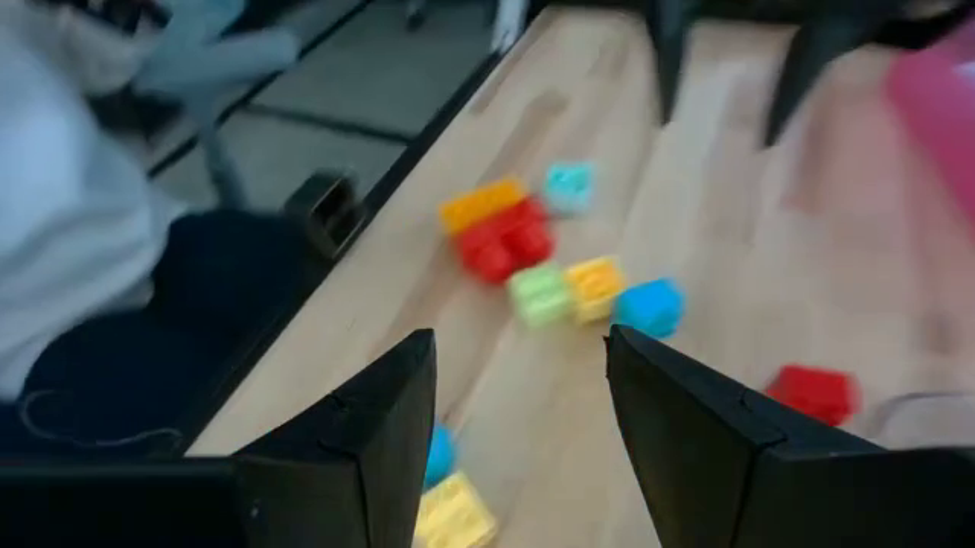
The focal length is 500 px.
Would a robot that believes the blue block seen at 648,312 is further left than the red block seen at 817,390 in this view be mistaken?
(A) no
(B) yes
A

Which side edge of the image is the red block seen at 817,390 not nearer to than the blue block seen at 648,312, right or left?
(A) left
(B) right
A

